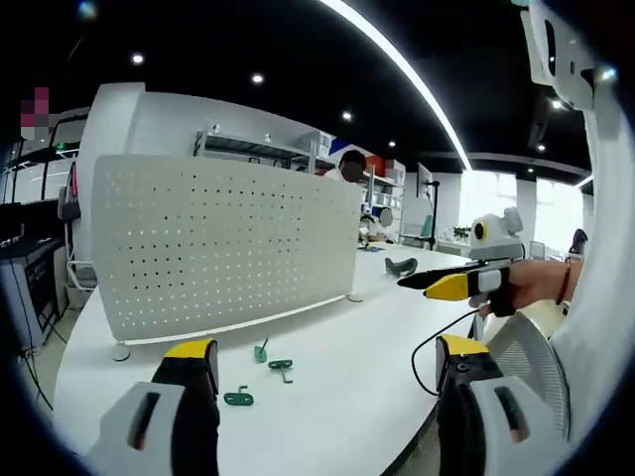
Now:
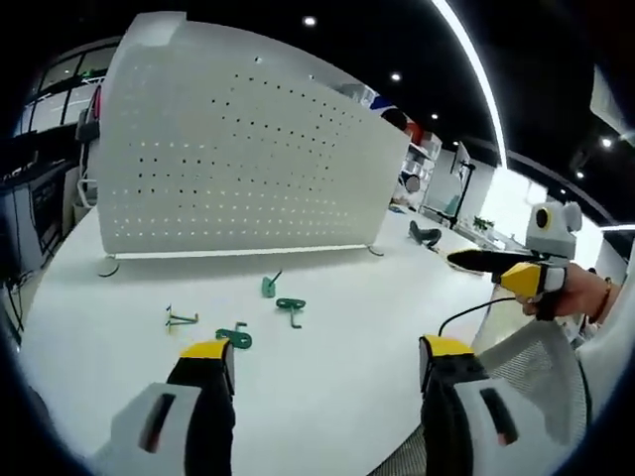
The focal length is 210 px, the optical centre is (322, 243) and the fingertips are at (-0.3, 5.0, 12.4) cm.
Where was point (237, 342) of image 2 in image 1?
[241, 400]
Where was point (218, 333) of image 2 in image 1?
[225, 397]
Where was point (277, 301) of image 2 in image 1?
[269, 364]
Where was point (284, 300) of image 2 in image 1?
[274, 363]
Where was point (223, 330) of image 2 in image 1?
[229, 394]
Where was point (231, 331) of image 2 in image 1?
[236, 393]
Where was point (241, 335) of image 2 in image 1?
[244, 395]
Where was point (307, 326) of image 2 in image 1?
[298, 381]
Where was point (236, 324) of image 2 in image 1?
[239, 387]
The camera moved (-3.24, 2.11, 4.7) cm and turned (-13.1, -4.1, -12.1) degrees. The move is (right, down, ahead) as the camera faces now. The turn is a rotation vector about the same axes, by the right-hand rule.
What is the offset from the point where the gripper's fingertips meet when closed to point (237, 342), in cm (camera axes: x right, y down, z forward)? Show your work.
Match in image 1: (241, 400)
Lens distortion: too large to triangulate
Estimated depth ≈ 21.3 cm
Right of the camera ≈ -10.0 cm
Down from the camera ≈ 11.7 cm
Offset = (right, down, depth) − fingertips = (-10.0, 11.7, 21.3) − (-0.3, 5.0, 12.4) = (-9.7, 6.7, 8.9) cm
Is that point where the fingertips would close? no
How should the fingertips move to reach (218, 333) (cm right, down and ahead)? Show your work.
Match in image 1: (225, 397)
Lens distortion: too large to triangulate
Estimated depth ≈ 20.7 cm
Right of the camera ≈ -12.1 cm
Down from the camera ≈ 10.6 cm
Offset = (right, down, depth) − fingertips = (-12.1, 10.6, 20.7) − (-0.3, 5.0, 12.4) = (-11.8, 5.6, 8.3) cm
Is that point where the fingertips would close? no
